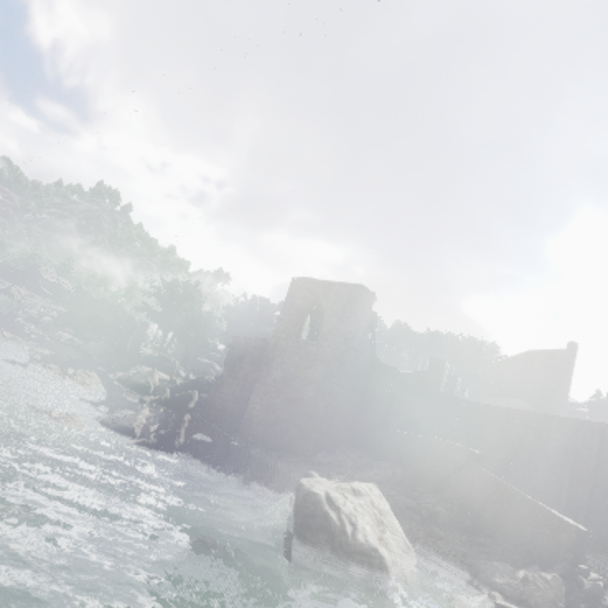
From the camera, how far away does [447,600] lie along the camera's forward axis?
16.6m

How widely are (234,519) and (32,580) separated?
35.6 ft

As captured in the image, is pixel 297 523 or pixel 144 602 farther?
pixel 297 523

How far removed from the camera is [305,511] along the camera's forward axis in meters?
15.2

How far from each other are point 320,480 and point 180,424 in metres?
20.6

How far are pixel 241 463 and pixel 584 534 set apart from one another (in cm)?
1693

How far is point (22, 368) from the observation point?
37.7 metres

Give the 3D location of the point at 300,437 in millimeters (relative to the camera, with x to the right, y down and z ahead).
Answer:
(-121, 8148, 32041)

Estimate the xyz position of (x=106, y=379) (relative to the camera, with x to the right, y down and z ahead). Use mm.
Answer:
(-17103, 6713, 47039)

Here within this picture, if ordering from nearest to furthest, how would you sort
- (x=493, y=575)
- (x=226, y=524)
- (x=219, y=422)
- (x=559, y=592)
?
(x=559, y=592)
(x=493, y=575)
(x=226, y=524)
(x=219, y=422)

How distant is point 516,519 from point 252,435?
1750 centimetres

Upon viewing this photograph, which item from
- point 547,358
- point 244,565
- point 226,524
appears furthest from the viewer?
point 547,358

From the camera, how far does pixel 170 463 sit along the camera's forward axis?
89.9 feet

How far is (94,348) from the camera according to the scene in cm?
6376

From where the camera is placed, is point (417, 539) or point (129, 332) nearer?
point (417, 539)

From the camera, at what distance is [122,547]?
1512 centimetres

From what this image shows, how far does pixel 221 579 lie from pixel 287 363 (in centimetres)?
2125

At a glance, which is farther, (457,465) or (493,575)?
(457,465)

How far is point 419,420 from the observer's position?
121 feet

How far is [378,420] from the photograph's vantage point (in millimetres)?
34626

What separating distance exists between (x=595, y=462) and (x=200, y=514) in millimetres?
21926

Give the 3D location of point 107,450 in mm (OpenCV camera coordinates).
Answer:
(-9539, 7251, 26498)

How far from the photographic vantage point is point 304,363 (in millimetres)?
33968
